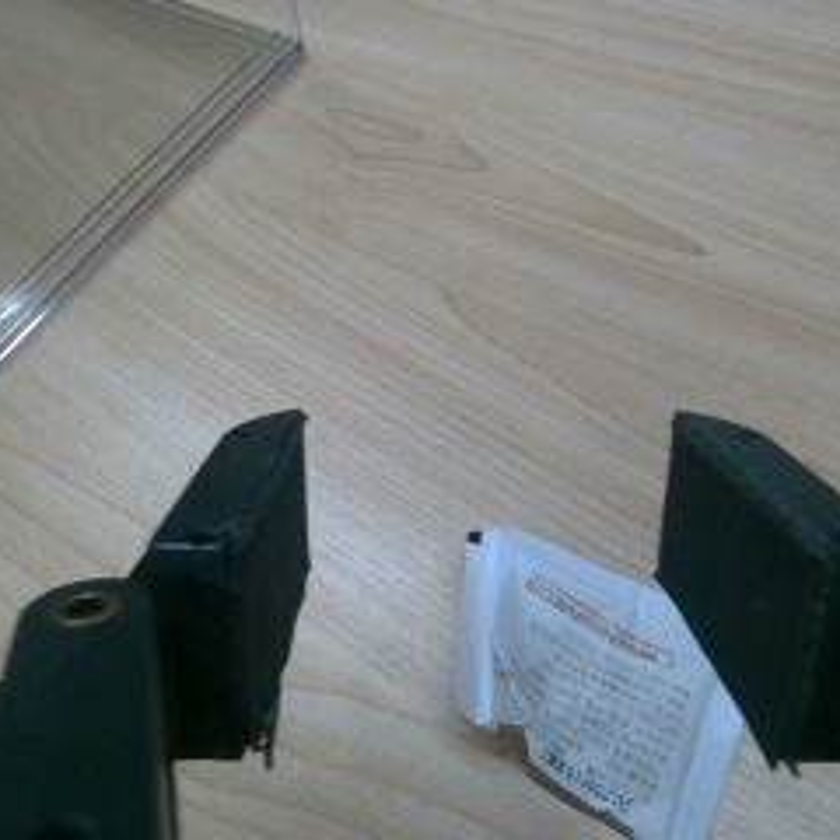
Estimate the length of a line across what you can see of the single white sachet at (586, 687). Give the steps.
Actual size ≈ 6.1 cm
Endpoints: (458, 634), (733, 748)
Size in the image = sqrt((733 - 458)^2 + (748 - 634)^2) = 298 px
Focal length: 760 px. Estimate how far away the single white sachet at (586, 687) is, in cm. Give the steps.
Distance = focal length * actual size / size in the image = 760 * 6.1 / 298 = 15.6 cm
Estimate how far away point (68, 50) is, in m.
0.28
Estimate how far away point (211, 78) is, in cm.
26.9
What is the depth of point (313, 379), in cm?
20.4
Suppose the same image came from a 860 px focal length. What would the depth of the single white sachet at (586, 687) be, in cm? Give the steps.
Distance = focal length * actual size / size in the image = 860 * 6.1 / 298 = 17.6 cm
